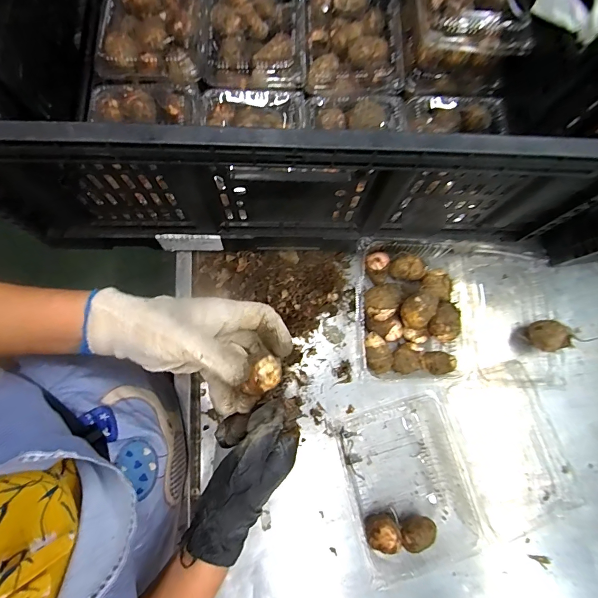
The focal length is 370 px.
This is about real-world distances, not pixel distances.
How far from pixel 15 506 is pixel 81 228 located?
0.317 meters

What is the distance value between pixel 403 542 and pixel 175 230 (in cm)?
43.4

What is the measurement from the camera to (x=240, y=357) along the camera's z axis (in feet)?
0.944

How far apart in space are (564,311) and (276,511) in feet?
1.463

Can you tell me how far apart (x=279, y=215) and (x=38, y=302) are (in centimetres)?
24.2

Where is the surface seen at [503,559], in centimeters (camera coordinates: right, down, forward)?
(23.9, 30.5, 43.7)

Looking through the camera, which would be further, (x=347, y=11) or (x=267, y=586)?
(x=347, y=11)

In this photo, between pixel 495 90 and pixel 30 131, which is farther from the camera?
pixel 495 90

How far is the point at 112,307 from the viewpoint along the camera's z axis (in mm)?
291

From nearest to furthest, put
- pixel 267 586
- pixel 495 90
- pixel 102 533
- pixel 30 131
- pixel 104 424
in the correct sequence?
pixel 102 533 < pixel 30 131 < pixel 104 424 < pixel 267 586 < pixel 495 90

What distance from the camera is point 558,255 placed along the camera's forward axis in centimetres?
48.1

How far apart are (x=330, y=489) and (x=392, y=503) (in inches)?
2.94

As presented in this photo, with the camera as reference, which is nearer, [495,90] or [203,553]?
[203,553]

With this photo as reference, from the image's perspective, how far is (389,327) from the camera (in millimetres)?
451

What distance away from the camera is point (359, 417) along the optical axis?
0.462m

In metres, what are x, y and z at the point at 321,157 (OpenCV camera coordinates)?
(0.017, -0.108, 0.283)

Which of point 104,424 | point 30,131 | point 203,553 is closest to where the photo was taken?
point 30,131

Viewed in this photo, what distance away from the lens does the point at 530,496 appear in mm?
447

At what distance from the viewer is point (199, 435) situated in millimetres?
457

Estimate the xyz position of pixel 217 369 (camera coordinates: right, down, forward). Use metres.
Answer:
(-0.062, 0.054, 0.284)

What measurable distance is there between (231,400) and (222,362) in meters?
0.038

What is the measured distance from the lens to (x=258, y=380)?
0.291 meters

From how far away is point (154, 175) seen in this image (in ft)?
1.103
